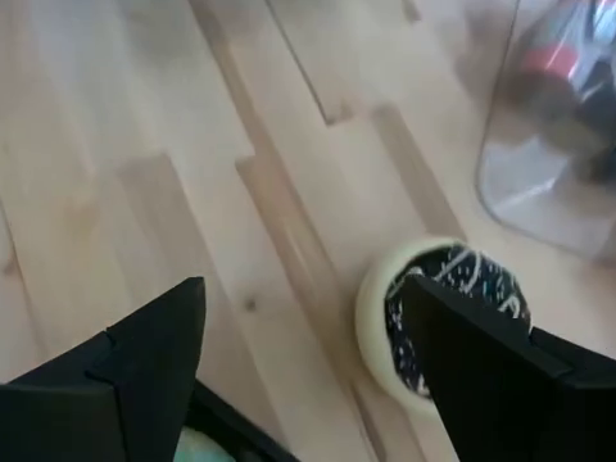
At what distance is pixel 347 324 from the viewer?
0.698 feet

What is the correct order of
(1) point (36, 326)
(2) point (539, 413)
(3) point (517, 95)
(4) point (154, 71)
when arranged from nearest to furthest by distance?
(2) point (539, 413)
(1) point (36, 326)
(4) point (154, 71)
(3) point (517, 95)

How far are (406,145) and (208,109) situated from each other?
113 millimetres

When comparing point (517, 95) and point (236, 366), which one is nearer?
point (236, 366)

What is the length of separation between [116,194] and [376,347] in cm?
14.9

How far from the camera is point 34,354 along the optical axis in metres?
0.187

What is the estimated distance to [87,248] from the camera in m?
0.201

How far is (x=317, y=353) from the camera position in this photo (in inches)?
8.16

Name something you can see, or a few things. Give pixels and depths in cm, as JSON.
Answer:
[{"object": "chocolate-topped donut", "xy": [466, 268], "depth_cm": 19.8}]

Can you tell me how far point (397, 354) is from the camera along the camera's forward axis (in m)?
0.183

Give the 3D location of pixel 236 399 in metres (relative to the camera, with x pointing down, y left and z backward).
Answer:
(0.080, 0.034, -0.197)

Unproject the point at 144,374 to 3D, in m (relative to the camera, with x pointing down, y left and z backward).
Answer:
(0.023, 0.026, -0.065)

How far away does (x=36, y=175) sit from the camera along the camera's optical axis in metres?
0.205

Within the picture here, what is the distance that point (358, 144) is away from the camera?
0.236 metres

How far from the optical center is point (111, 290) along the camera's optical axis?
0.199m

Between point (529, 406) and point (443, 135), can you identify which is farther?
point (443, 135)

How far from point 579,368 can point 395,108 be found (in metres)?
0.203

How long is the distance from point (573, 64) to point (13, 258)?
305mm
